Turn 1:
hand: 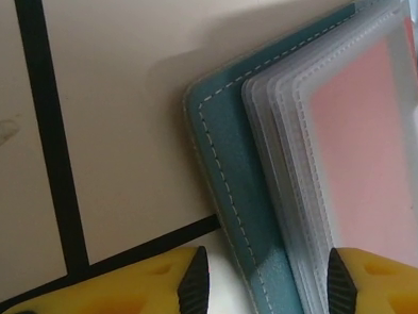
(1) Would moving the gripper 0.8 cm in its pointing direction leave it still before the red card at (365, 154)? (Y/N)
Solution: Y
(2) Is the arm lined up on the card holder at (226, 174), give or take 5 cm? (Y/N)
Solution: Y
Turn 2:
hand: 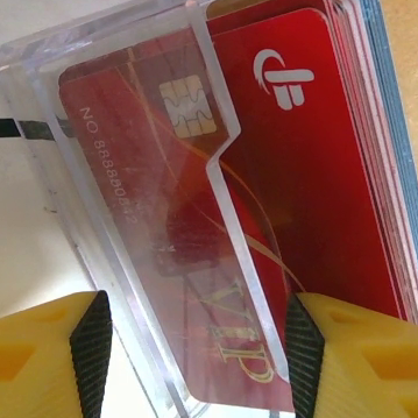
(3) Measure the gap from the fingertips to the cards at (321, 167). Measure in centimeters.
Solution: 4.1
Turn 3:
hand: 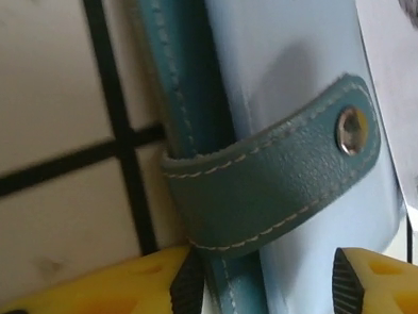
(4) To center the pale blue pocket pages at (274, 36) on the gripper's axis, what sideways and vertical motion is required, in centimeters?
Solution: 0.1 to the right, 4.8 up
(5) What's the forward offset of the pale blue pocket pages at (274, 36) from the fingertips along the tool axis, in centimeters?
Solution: 1.5
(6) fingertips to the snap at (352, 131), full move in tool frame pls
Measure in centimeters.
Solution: 1.7 to the right, 3.0 up, 0.8 forward
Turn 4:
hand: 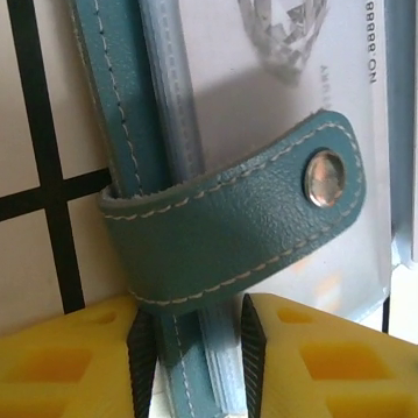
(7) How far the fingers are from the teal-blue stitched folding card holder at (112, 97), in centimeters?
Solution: 4.9
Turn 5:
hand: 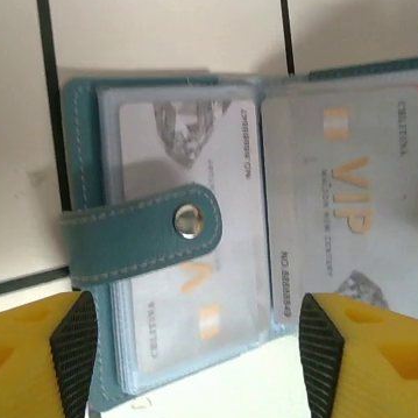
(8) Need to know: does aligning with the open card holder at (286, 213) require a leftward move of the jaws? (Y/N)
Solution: N
